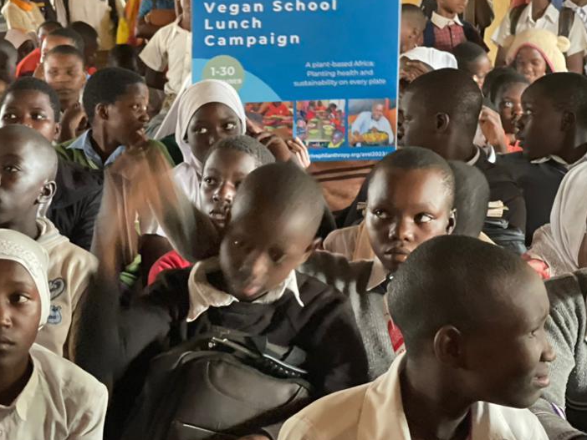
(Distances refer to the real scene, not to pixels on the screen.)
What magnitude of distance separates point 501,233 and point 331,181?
35.2 inches

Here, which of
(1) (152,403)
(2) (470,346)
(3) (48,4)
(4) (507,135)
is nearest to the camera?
(2) (470,346)

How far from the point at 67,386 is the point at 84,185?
5.73 feet

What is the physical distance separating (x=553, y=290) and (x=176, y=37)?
16.4 ft

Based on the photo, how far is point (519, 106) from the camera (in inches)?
221

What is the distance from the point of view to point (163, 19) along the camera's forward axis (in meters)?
8.24

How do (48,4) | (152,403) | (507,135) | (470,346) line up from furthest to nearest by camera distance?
(48,4)
(507,135)
(152,403)
(470,346)

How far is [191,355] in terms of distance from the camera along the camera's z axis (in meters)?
2.43

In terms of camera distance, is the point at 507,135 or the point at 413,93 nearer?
the point at 413,93

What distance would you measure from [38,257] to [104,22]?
283 inches

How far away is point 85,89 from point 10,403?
2662 mm

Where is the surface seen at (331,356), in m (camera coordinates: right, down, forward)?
(0.08, 0.28, 2.55)

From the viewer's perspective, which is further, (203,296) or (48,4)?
(48,4)

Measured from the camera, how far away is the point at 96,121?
15.7 ft

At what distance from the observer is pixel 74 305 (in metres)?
3.02

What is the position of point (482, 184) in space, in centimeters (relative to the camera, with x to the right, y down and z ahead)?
(53, -10, 350)

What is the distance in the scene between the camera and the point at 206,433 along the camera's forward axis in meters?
2.39

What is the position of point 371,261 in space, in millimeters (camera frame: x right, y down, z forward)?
(186, 99, 2979)

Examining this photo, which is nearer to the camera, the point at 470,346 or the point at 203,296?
the point at 470,346

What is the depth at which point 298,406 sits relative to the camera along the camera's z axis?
2.46m

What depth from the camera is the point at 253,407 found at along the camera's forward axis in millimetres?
2418

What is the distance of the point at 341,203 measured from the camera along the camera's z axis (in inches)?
172

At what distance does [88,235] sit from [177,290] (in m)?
1.34
